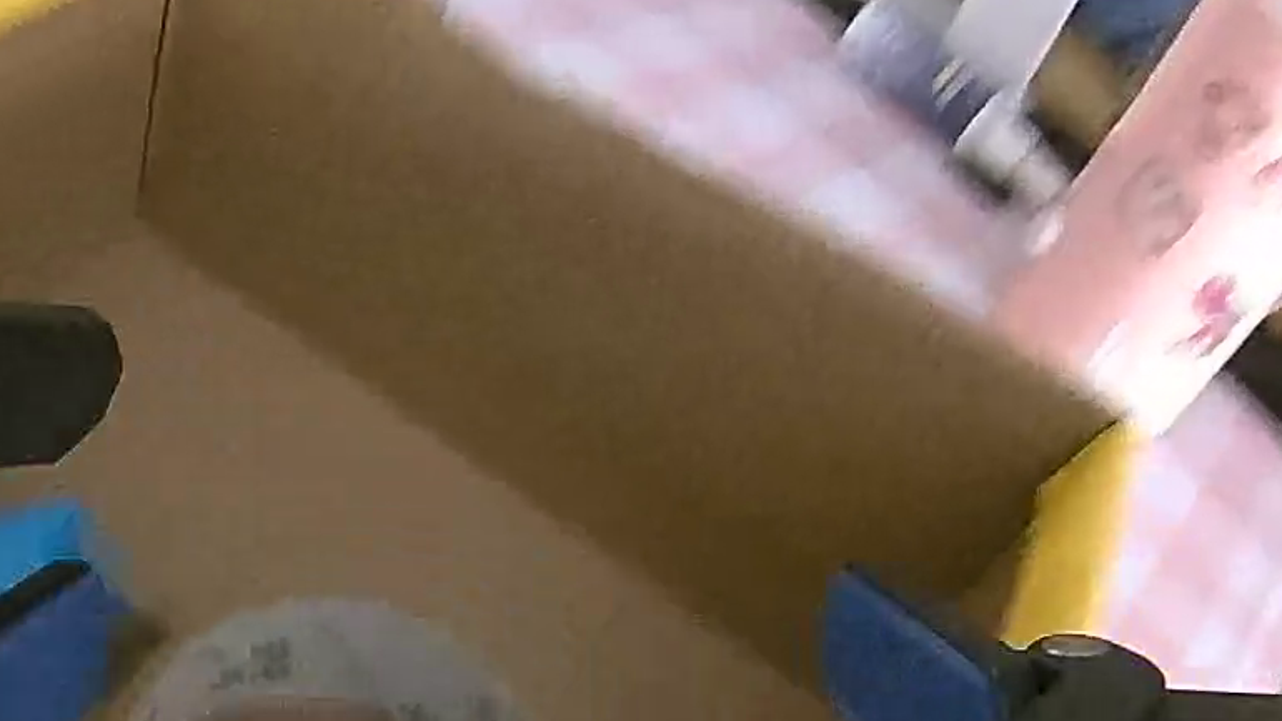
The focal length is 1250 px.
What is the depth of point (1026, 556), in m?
0.211
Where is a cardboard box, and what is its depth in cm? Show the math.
Location: (455, 358)
Endpoints: (145, 612), (498, 63)
Size in the image = sqrt((498 - 145)**2 + (612 - 63)**2) = 653 px
Real size ~ 14.4 cm
Distance = focal length * real size / size in the image = 1250 * 14.4 / 653 = 27.6 cm
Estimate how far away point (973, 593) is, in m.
0.237
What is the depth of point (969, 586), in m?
0.243
